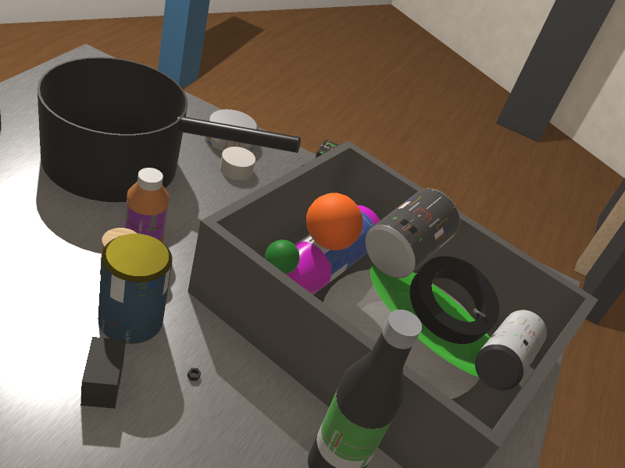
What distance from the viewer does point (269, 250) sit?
32.76 inches

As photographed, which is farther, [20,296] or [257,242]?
[257,242]

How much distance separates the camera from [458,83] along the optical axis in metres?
3.474

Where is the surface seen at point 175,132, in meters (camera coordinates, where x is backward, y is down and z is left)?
(-0.947, -0.140, 0.188)

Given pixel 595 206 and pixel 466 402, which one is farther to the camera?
pixel 595 206

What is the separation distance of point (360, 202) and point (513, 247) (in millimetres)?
233

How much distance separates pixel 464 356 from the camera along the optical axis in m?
0.828

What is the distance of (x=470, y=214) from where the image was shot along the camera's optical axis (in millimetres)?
2631

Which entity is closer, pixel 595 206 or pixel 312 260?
pixel 312 260

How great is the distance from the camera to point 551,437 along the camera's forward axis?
190.9 centimetres

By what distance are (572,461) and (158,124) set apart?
1.459m

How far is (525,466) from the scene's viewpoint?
79.3 centimetres

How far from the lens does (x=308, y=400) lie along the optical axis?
78.8cm

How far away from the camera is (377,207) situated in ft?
3.281

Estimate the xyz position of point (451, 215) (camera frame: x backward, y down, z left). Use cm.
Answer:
(-86.1, -2.3, -17.3)

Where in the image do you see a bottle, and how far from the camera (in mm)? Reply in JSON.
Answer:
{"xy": [148, 204], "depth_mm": 853}

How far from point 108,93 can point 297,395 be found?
0.564 meters

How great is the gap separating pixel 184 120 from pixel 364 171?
26.2 cm
